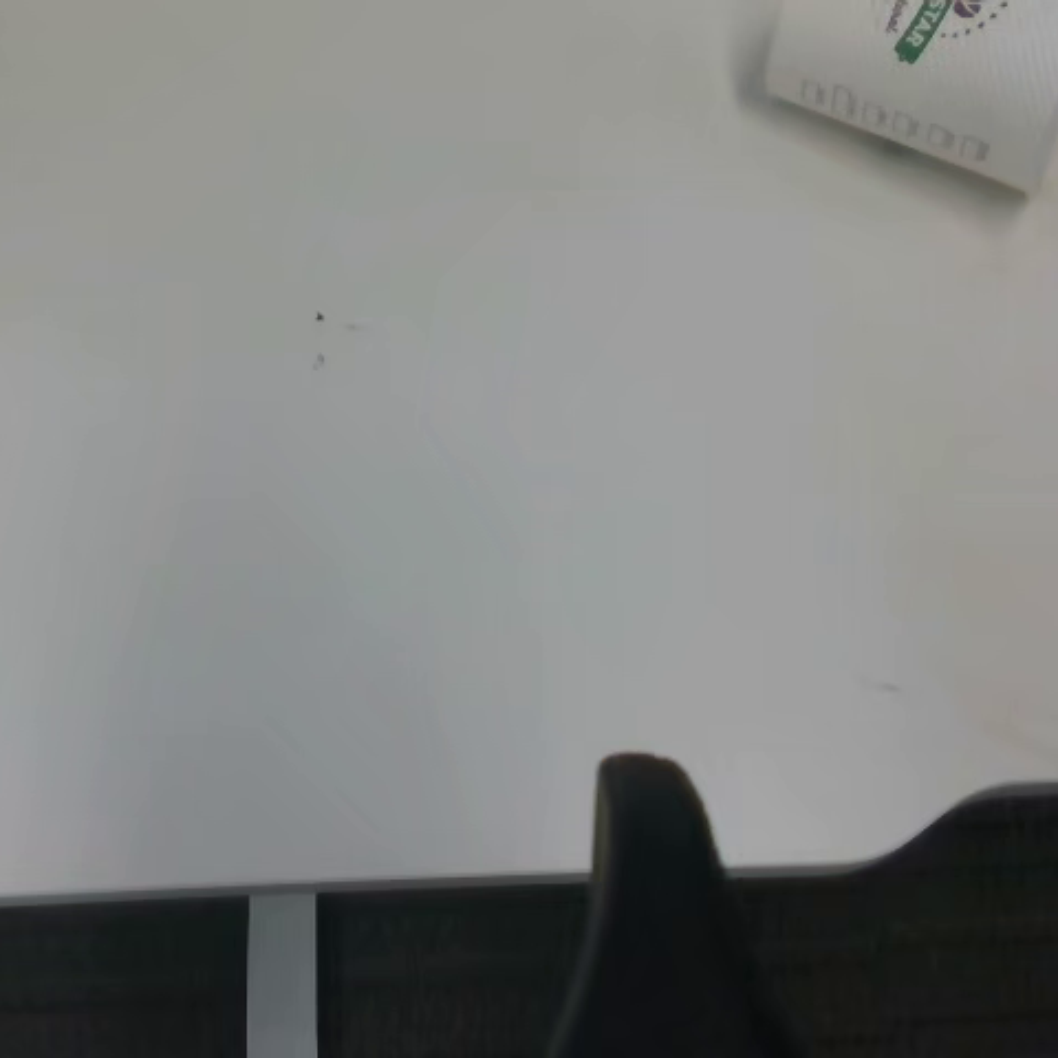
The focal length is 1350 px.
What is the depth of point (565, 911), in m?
1.389
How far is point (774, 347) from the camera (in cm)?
55.6
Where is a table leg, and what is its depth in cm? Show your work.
Location: (281, 920)
Edges: (247, 975), (316, 975)
Apparent size = 316 − 247 = 69 px
Physical size ≈ 6.8 cm
Depth = focal length × physical size ÷ apparent size = 1350 × 6.8 ÷ 69 = 133.0 cm
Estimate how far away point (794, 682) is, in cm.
49.5
